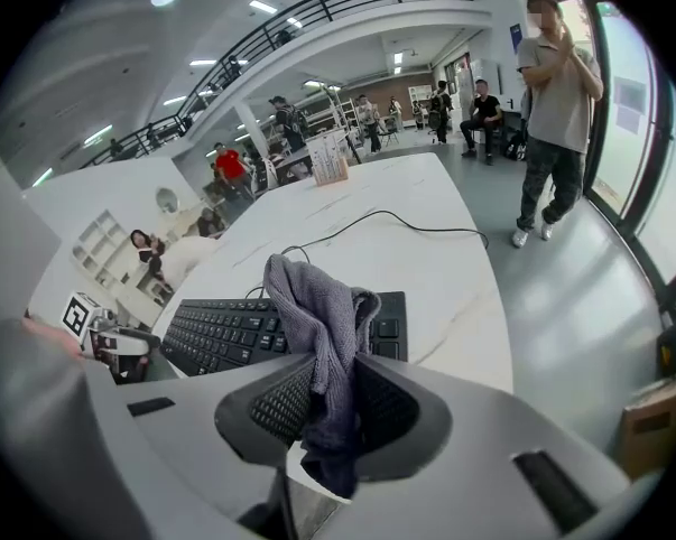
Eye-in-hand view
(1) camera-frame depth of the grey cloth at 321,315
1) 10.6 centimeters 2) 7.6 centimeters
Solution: 1) 10.6 centimeters
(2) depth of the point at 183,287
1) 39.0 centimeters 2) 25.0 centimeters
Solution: 1) 39.0 centimeters
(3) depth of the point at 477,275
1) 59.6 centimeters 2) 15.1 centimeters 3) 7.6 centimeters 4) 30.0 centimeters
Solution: 2) 15.1 centimeters
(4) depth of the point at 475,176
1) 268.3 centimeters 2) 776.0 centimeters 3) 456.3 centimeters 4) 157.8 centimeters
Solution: 4) 157.8 centimeters
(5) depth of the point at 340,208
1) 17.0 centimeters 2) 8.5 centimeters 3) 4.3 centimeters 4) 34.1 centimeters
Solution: 4) 34.1 centimeters
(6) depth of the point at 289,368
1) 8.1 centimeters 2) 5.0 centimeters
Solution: 1) 8.1 centimeters
